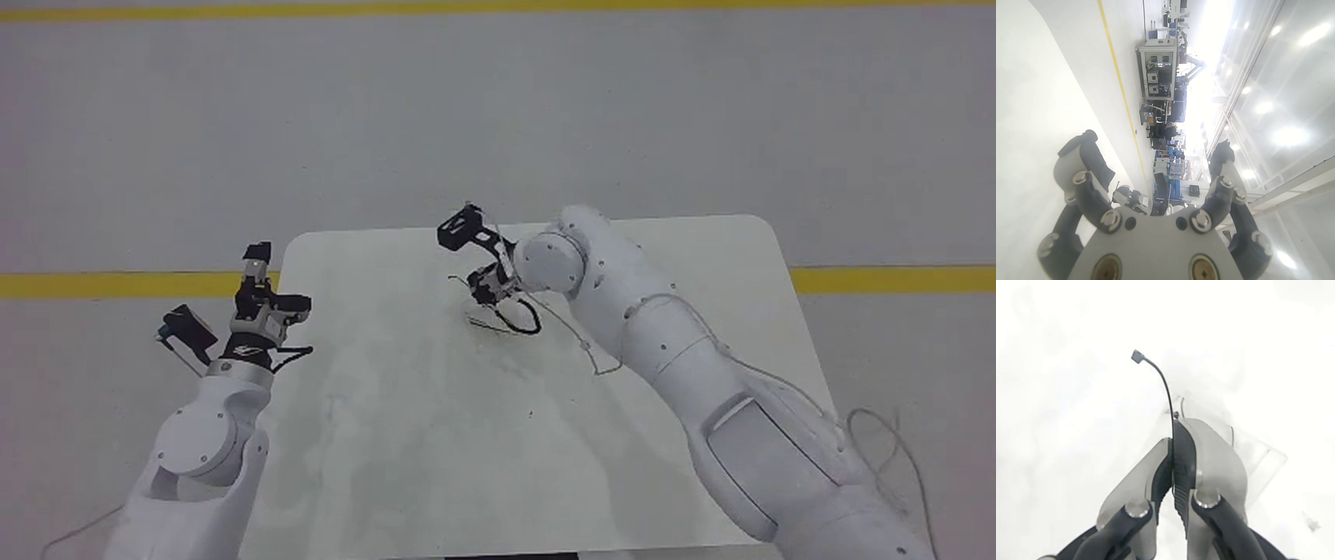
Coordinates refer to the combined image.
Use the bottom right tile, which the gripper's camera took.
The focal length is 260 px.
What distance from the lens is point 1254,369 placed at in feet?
0.668

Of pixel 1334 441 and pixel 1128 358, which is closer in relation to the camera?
pixel 1334 441

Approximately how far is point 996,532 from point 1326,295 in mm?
401

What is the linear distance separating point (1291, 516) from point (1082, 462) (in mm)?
200

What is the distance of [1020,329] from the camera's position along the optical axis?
0.254 metres

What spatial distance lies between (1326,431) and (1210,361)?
106 millimetres

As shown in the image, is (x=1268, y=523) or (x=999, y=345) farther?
(x=999, y=345)

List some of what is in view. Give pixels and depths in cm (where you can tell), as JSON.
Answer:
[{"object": "white table", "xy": [1298, 295], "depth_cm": 19.0}, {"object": "thin black zip tie", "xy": [1164, 382]}]

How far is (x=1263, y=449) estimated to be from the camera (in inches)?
8.22

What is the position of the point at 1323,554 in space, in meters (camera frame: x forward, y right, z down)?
(0.206, 0.134, 0.114)

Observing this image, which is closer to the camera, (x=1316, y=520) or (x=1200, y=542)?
(x=1200, y=542)

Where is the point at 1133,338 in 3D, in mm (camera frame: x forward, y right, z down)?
(227, -27, -69)

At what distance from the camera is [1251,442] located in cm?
21.1

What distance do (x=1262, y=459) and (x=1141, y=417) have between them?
11.1cm

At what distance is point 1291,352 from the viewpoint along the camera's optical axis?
0.641 ft

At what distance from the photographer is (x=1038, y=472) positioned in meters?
0.273

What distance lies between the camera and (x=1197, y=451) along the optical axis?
0.339 ft

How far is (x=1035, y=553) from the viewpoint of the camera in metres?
0.290
